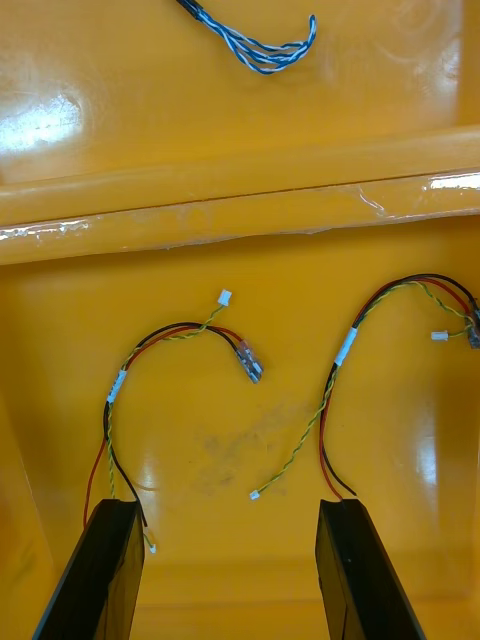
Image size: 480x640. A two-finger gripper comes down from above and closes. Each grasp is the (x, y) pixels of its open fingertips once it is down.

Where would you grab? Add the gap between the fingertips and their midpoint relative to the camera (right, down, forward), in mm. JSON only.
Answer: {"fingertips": [[227, 372], [273, 347]], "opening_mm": 32, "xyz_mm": [11, 24, 236]}

